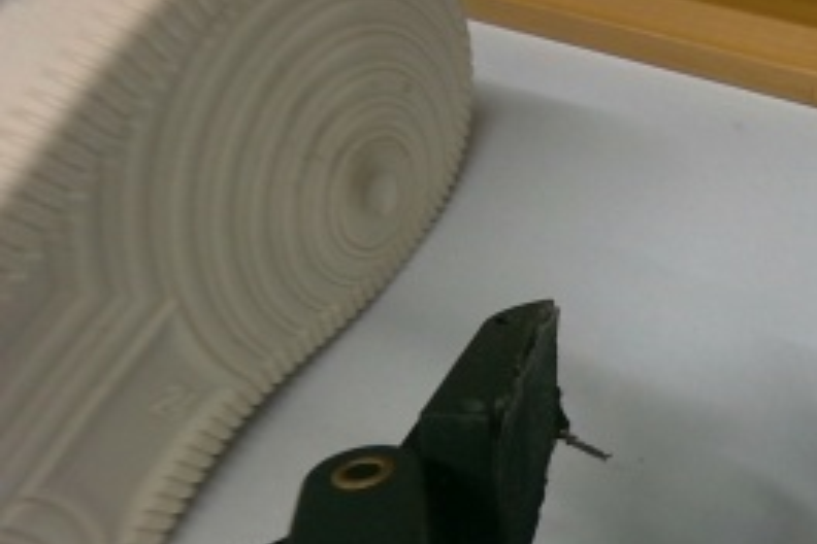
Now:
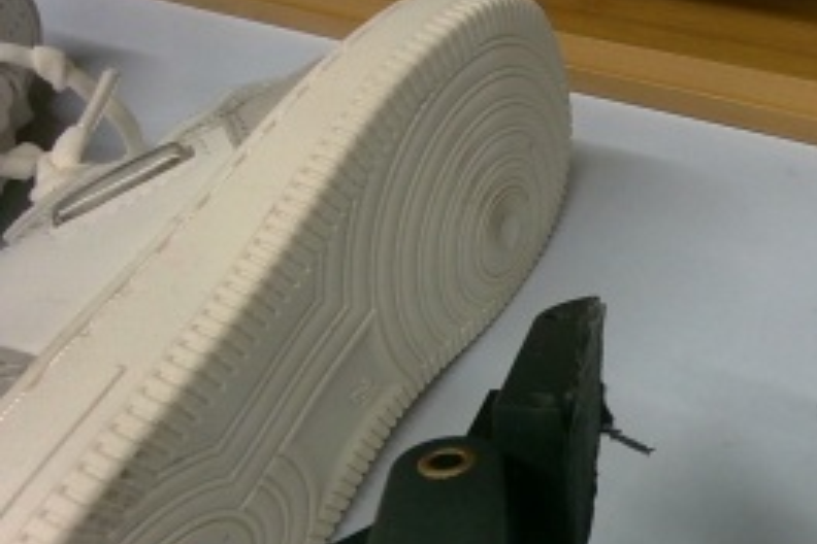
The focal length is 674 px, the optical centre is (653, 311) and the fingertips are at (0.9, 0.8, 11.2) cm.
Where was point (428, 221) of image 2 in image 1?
[249, 183]
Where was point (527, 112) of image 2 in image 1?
[401, 45]
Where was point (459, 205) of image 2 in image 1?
[298, 162]
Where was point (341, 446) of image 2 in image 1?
[145, 471]
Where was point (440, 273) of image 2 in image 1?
[278, 248]
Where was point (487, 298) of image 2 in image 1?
[357, 276]
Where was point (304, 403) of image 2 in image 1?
[68, 426]
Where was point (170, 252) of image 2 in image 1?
out of view
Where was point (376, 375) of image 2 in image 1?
[190, 381]
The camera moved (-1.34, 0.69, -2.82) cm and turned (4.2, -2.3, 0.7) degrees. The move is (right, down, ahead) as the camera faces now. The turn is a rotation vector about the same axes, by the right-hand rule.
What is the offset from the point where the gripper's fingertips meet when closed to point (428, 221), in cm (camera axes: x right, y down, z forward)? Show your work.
In image 1: (249, 183)
Lens distortion: small
With the camera's turn undone = (249, 183) rotated by (-4.2, 2.3, -0.7) degrees = (288, 240)
Shift in x = 288 - 428 = -140 px
Pixels from centre = 288 - 653 = -365 px
Depth = (focal length * move right - pixels from centre * move ahead) / shift = (674 * (-1.34) - (-365) * (-2.82)) / (-140) = (-903.16 - 1029.3) / (-140) = -1932.46 / (-140) = 13.8 cm
Right of the camera = (x - centre x) * depth / focal length = (428 - 653) * 13.8 / 674 = -4.6 cm
Down from the camera = (y - centre y) * depth / focal length = (221 - 311) * 13.8 / 674 = -1.8 cm
Offset = (right, down, depth) - fingertips = (-4.6, -1.8, 13.8) - (0.9, 0.8, 11.2) = (-5.5, -2.6, 2.6) cm
Is that point where the fingertips would close? no
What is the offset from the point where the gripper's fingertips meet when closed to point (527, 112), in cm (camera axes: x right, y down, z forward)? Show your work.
In image 1: (401, 45)
Lens distortion: small
With the camera's turn undone = (401, 45) rotated by (-4.2, 2.3, -0.7) degrees = (435, 107)
Shift in x = 435 - 527 = -92 px
Pixels from centre = 435 - 653 = -218 px
Depth = (focal length * move right - pixels from centre * move ahead) / shift = (674 * (-1.34) - (-218) * (-2.82)) / (-92) = (-903.16 - 614.76) / (-92) = -1517.92 / (-92) = 16.5 cm
Right of the camera = (x - centre x) * depth / focal length = (527 - 653) * 16.5 / 674 = -3.1 cm
Down from the camera = (y - centre y) * depth / focal length = (112 - 311) * 16.5 / 674 = -4.9 cm
Offset = (right, down, depth) - fingertips = (-3.1, -4.9, 16.5) - (0.9, 0.8, 11.2) = (-4.0, -5.7, 5.3) cm
Is that point where the fingertips would close? no
